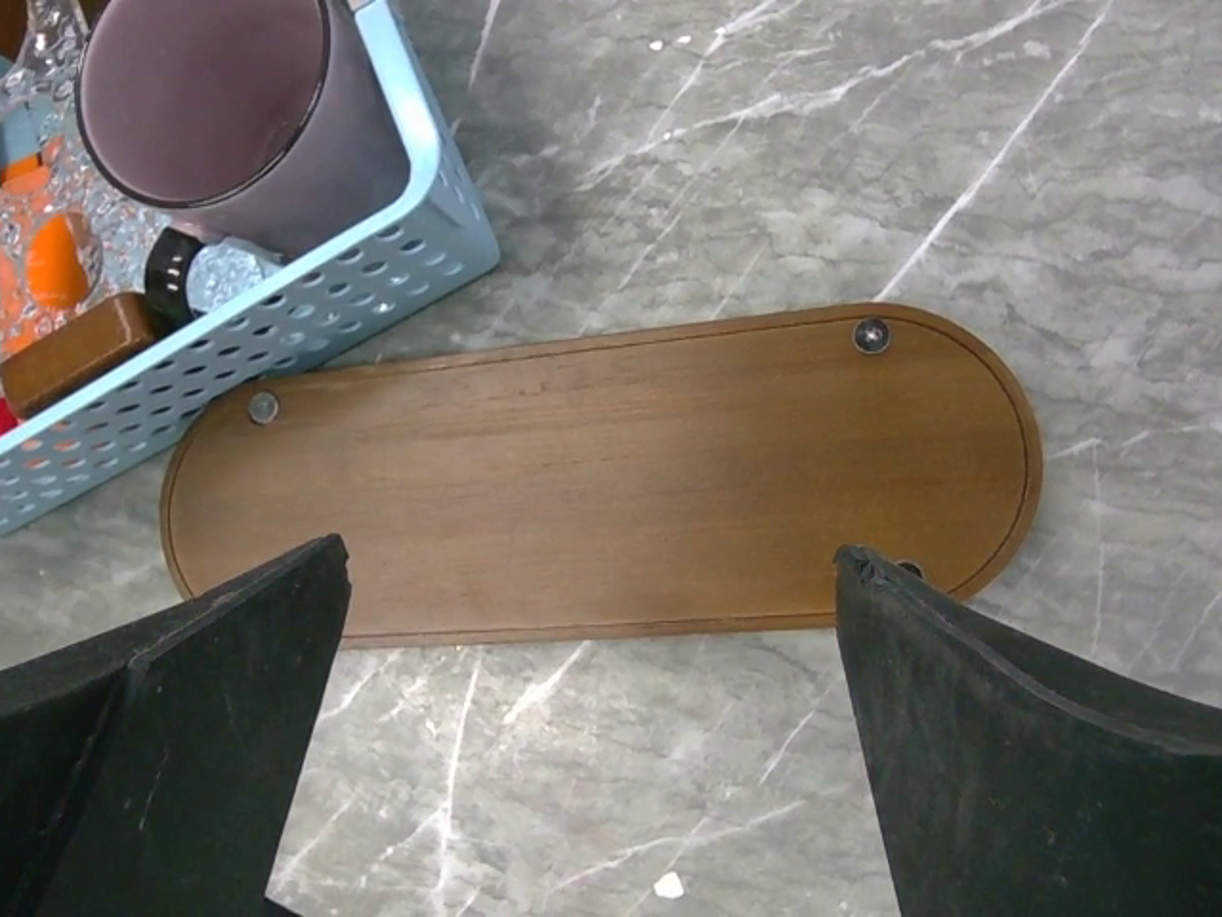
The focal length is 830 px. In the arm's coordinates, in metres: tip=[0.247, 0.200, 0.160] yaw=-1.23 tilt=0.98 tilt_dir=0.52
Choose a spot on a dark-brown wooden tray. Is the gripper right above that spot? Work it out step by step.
Dark-brown wooden tray: at (613, 440)
Going straight down, the gripper lands at: (697, 544)
Error right in the image ≈ -0.029 m
Error up in the image ≈ 0.036 m
Image right, in the arm's axes = (cos(yaw), sin(yaw)) = (cos(-1.23), sin(-1.23)) = (0.334, -0.942)
Image up, in the arm's axes = (-sin(yaw), cos(yaw)) = (0.942, 0.334)
Move = error right · image right + error up · image up = -0.029 · (0.334, -0.942) + 0.036 · (0.942, 0.334) = (0.024, 0.039) m
Target = tip + move = (0.247, 0.200) + (0.024, 0.039) = (0.271, 0.239) m
Length of the move = √(0.024² + 0.039²) = 0.046 m
Lined up (within 0.02 m)? 0.046 ≥ 0.02, so no
